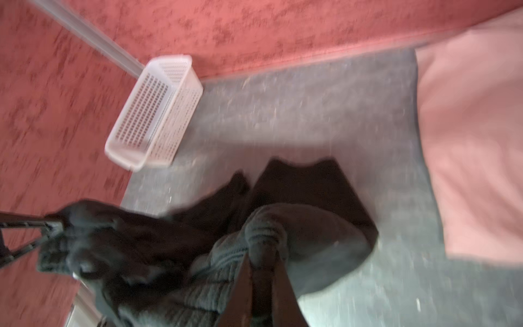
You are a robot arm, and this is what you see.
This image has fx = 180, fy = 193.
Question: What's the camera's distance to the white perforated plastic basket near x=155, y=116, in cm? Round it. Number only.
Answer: 72

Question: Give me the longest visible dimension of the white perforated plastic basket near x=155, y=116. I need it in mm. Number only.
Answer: 357

